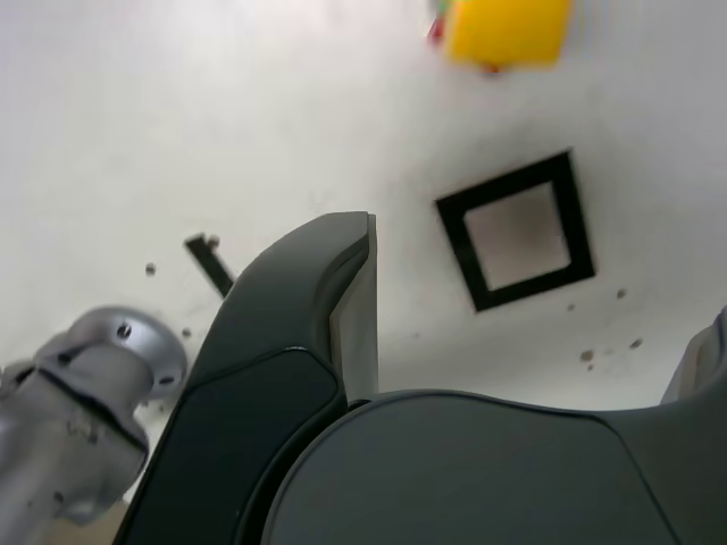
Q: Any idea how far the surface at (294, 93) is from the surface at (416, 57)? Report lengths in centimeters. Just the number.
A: 8
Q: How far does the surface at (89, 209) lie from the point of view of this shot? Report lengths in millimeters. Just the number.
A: 339
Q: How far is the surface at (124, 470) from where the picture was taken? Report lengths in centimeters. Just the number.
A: 32
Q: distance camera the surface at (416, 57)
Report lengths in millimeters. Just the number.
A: 268
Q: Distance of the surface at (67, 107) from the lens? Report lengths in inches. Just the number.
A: 12
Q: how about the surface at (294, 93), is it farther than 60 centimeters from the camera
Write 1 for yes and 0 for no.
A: 0
